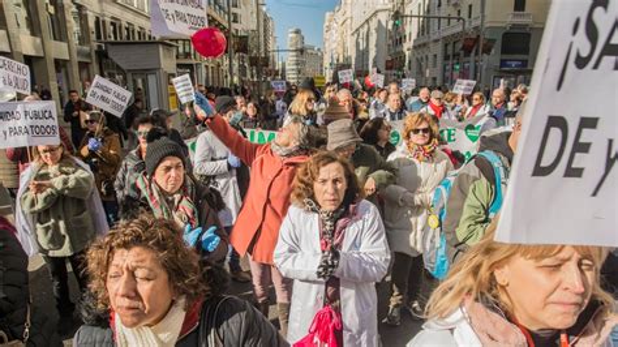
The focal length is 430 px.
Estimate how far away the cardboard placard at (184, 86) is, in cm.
463.3
